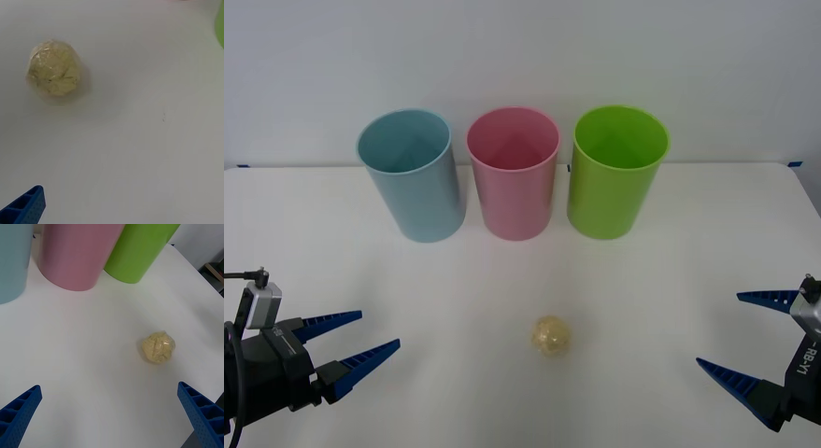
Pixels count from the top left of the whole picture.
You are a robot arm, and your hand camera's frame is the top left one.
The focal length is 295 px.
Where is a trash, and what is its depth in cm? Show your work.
Pixel: (55, 70)
Edge pixels: (47, 94), (64, 42)
Span in the image = sqrt((64 - 47)**2 + (94 - 42)**2) = 55 px
Real span ~ 6.4 cm
Distance from the camera = focal length * real span / span in the image = 295 * 6.4 / 55 = 34.3 cm
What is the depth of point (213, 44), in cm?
43.1
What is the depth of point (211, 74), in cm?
40.6
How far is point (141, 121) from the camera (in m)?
0.366
